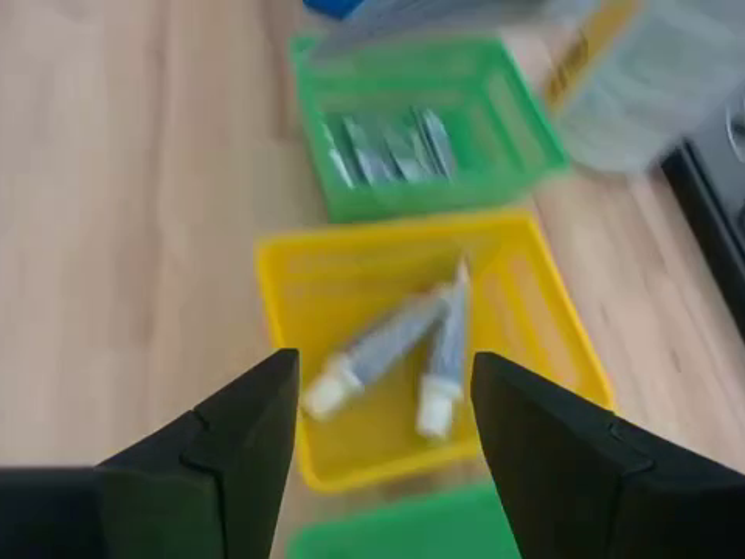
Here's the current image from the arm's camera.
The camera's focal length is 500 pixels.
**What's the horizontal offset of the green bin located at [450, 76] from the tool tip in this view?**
6.0cm to the right.

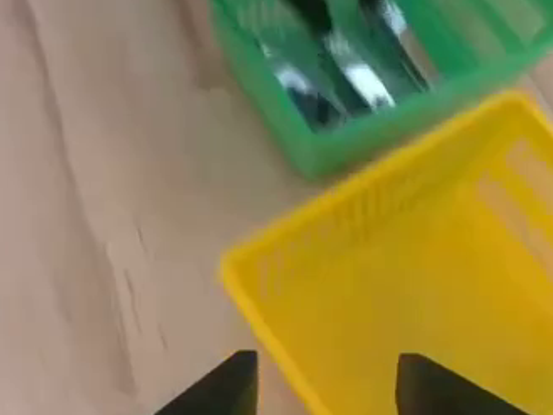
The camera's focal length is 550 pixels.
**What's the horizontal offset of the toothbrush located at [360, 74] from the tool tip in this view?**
2.8cm to the right.

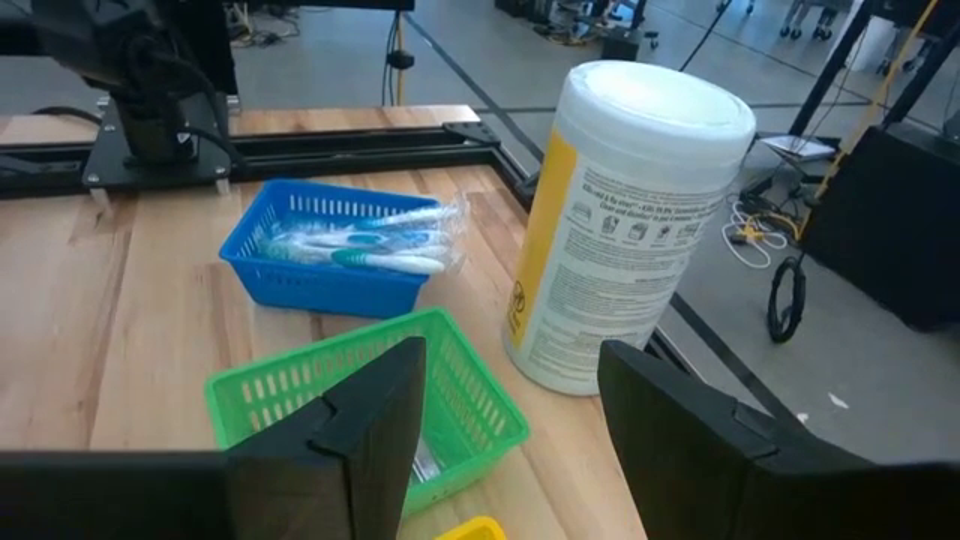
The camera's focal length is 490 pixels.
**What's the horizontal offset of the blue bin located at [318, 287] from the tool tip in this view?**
13.0cm to the left.

